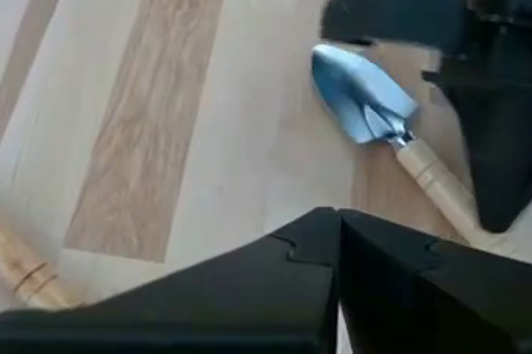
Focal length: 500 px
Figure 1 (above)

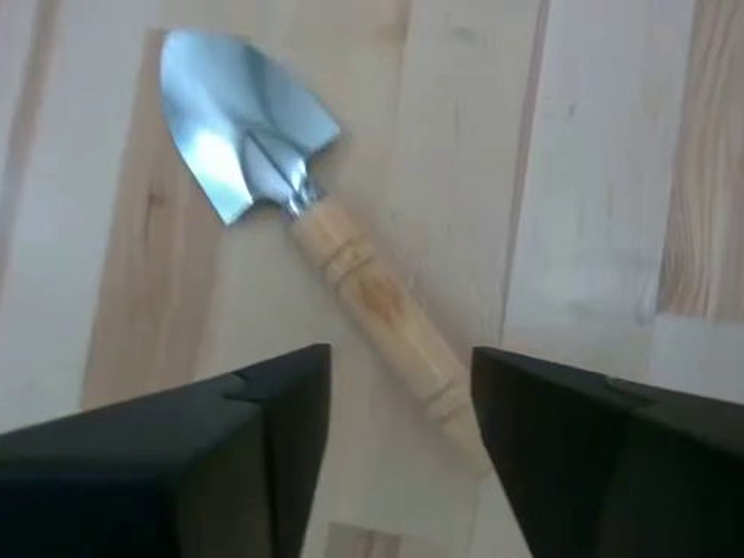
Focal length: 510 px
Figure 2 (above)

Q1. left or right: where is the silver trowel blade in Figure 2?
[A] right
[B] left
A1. B

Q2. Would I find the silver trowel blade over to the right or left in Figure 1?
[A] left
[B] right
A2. B

